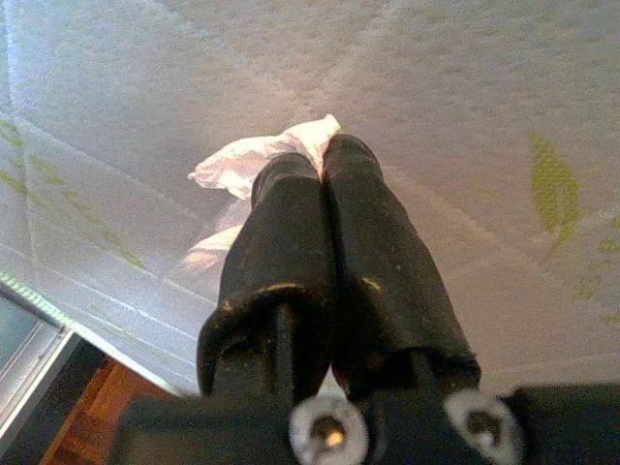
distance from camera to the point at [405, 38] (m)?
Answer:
0.095 metres.
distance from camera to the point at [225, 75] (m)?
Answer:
0.116 metres.
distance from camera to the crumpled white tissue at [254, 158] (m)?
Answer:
0.129 metres.
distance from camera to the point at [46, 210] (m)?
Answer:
0.222 metres.
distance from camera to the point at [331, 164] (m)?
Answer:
0.107 metres.
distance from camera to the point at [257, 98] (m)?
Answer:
0.117 metres.
